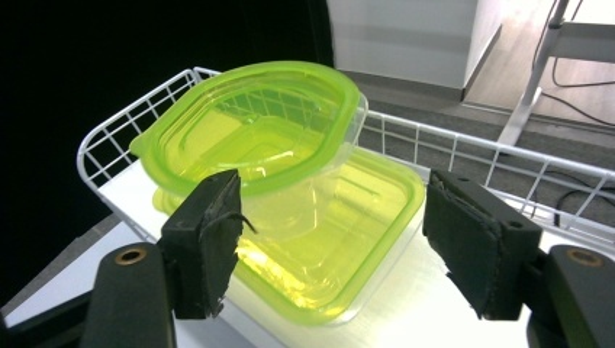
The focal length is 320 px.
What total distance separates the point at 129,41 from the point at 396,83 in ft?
4.326

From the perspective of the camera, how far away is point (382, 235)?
0.163 meters

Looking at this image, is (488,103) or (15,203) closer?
(15,203)

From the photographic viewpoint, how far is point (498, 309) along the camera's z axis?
7.1 centimetres

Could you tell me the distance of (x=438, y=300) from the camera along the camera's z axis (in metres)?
0.180

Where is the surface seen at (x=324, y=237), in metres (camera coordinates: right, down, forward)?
(0.010, 0.036, 0.180)

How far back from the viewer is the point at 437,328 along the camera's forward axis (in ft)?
0.559

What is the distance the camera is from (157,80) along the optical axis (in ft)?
3.648

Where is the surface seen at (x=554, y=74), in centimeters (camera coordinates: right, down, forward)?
(130.8, -52.2, 165.0)

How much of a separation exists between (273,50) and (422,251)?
1323 mm

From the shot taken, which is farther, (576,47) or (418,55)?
(418,55)

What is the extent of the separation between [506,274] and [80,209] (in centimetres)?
128.9

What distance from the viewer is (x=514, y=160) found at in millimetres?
1298

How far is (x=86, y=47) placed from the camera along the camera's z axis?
36.34 inches

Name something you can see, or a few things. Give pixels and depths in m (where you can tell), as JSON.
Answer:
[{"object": "square container", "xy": [341, 239], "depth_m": 0.175}, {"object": "tub", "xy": [258, 134]}]

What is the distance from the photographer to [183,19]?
1093 millimetres

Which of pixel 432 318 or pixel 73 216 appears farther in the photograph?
pixel 73 216

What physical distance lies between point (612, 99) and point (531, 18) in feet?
2.960
